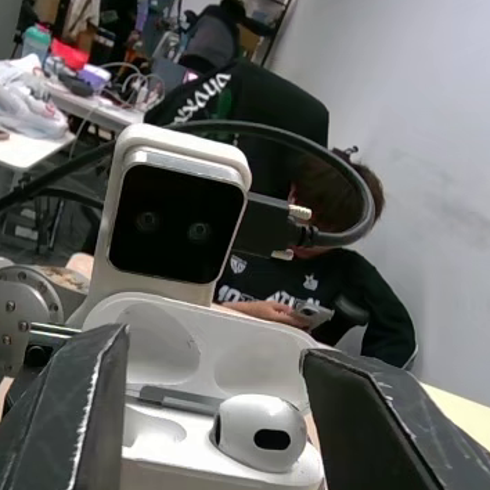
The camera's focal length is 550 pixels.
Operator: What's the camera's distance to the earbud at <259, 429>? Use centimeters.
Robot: 11.5 cm
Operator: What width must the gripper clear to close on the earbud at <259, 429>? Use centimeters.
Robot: 1.9 cm
